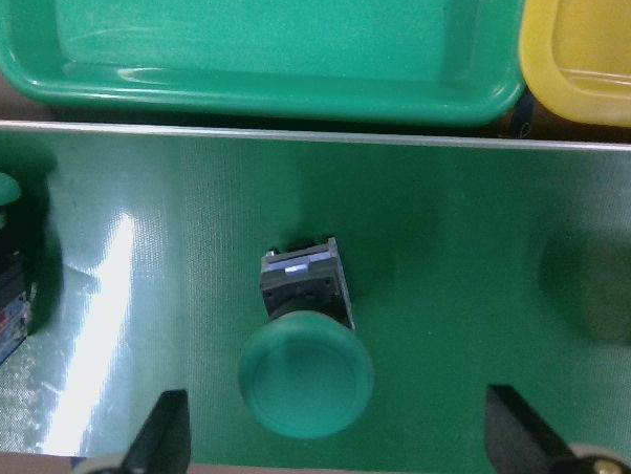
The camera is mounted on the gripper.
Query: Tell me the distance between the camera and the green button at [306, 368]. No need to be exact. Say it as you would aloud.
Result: Fourteen centimetres
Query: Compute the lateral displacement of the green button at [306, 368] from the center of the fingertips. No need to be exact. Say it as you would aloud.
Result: Left one centimetre
